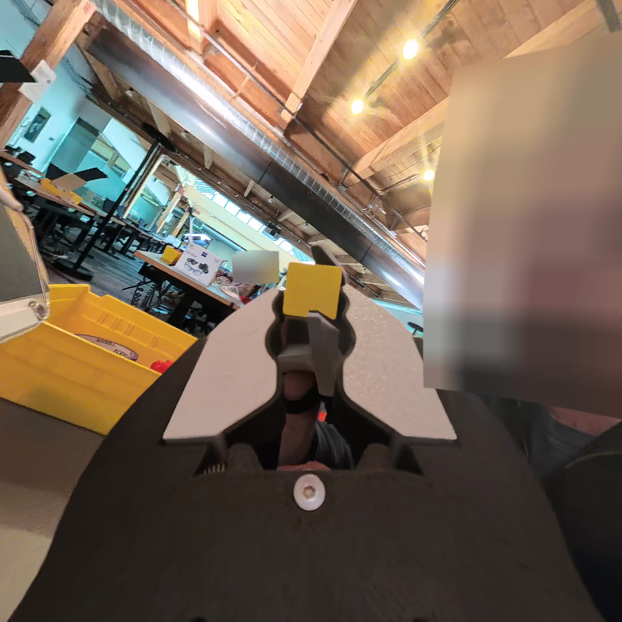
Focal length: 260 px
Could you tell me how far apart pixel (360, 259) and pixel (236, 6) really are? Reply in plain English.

distance from pixel (360, 259) to pixel (236, 6) is roughly 3.57 m

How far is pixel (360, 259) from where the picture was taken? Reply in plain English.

The distance from the camera to pixel (360, 259) is 4.91 m.

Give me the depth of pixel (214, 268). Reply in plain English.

The z-distance from the camera to pixel (214, 268) is 1.85 m.

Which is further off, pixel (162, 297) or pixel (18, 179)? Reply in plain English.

Of pixel (162, 297) and pixel (18, 179), the more distant from the viewpoint is pixel (162, 297).

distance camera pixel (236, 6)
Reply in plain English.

The picture puts pixel (236, 6) at a depth of 2.82 m.

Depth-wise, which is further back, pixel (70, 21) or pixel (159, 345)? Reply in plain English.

Between pixel (70, 21) and pixel (159, 345), the object deeper in the scene is pixel (70, 21).

